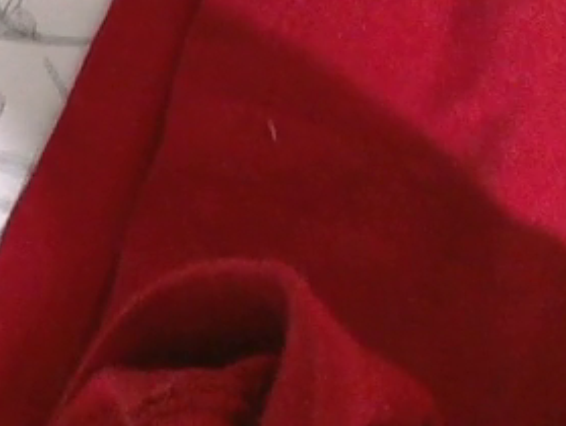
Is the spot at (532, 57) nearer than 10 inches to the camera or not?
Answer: Yep
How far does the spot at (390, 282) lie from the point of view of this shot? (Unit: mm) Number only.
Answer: 179
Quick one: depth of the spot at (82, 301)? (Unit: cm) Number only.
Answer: 14.8
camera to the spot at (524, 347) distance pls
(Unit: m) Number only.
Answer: 0.196
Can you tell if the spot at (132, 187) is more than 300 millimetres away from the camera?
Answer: Nope
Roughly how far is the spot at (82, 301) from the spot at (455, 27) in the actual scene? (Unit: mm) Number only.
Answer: 101
